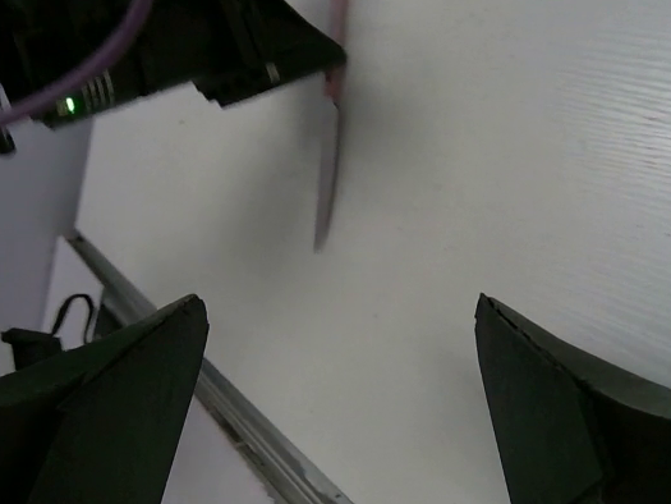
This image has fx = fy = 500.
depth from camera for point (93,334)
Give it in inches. It's roughly 27 in from the lens.
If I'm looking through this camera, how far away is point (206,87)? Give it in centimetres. Maybe 34 cm.
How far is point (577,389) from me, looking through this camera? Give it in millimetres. 79 mm from the camera.
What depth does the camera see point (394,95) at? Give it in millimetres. Looks like 347 mm.
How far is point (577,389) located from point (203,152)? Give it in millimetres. roughly 490 mm
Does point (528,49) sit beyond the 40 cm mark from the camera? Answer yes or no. No.
